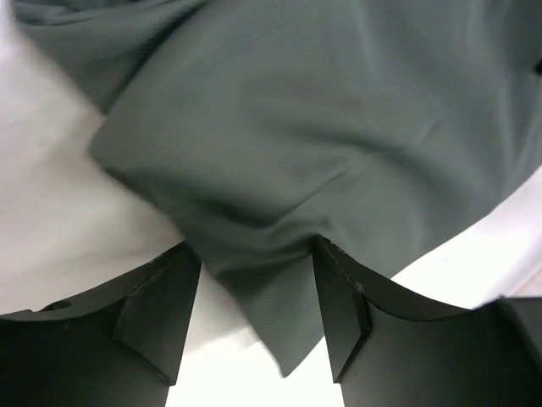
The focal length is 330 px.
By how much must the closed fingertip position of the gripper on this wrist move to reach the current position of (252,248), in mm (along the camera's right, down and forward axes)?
(0, 0, -13)

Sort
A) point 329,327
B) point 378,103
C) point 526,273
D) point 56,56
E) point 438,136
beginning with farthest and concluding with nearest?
1. point 526,273
2. point 438,136
3. point 378,103
4. point 329,327
5. point 56,56

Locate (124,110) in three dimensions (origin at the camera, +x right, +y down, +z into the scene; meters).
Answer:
(-0.043, -0.030, 0.101)

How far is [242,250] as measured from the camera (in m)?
0.14

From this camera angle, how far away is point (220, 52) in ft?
0.35

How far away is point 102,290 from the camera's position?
0.284 ft

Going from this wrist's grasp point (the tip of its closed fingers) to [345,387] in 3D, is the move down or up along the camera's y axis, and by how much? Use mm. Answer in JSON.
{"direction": "down", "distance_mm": 35}

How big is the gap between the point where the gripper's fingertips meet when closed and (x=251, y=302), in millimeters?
27

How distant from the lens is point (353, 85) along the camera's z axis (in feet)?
0.44

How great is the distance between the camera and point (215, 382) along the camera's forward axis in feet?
0.65

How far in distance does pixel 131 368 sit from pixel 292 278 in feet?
0.29

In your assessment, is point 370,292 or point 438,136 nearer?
point 370,292

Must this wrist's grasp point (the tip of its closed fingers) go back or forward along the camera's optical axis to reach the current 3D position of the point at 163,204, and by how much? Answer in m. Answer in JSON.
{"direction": "back", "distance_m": 0.031}

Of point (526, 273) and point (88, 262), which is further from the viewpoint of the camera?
point (526, 273)

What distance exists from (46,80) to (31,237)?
5.4 centimetres

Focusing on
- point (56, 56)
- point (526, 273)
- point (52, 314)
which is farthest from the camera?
point (526, 273)

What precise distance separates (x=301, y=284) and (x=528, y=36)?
17.5 cm

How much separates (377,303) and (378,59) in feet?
0.35

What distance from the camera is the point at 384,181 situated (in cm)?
16.4

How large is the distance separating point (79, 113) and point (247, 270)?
8.8cm

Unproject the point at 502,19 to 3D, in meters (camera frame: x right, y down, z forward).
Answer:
(0.118, -0.093, 0.163)

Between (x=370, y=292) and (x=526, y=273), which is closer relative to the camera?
(x=370, y=292)

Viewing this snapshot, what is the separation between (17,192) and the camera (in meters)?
0.11

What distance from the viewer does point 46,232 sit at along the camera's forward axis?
0.12 metres

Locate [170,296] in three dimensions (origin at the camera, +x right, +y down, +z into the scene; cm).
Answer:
(-3.1, 2.9, 11.0)

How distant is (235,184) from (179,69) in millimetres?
42

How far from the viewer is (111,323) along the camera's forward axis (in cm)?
6.9
